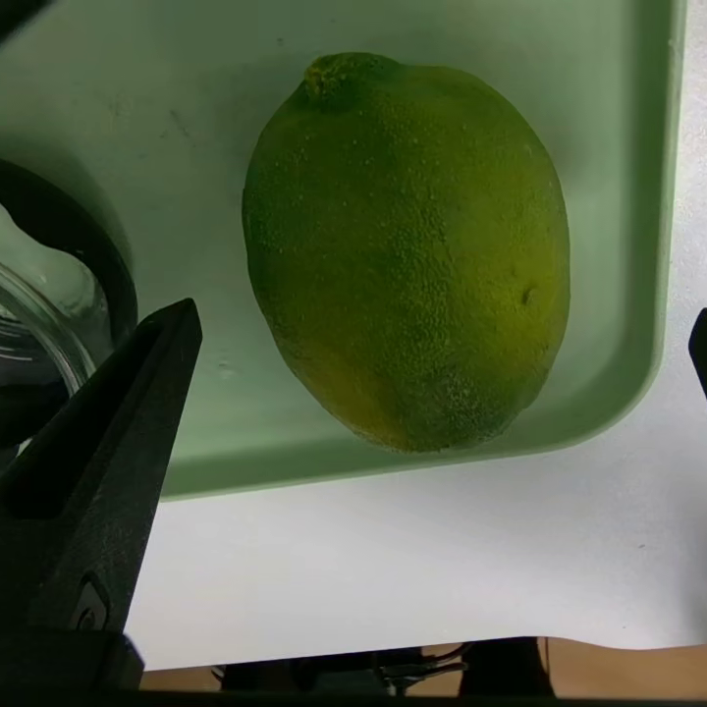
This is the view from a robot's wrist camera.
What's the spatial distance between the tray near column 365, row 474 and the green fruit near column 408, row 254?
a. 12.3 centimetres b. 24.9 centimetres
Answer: a
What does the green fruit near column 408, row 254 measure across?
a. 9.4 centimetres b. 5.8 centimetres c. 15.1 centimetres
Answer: b
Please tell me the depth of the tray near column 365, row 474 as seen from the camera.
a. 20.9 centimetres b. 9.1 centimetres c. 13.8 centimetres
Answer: a
